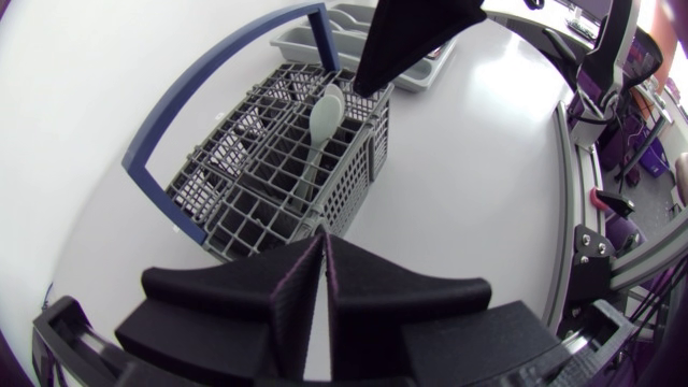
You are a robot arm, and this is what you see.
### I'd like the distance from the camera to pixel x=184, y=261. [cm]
28.1 cm

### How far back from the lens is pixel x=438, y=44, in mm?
93 mm

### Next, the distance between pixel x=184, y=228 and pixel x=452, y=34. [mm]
195 mm

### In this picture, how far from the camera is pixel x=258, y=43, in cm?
61.5 cm

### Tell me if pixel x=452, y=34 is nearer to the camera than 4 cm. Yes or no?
No

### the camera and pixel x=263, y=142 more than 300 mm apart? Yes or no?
No

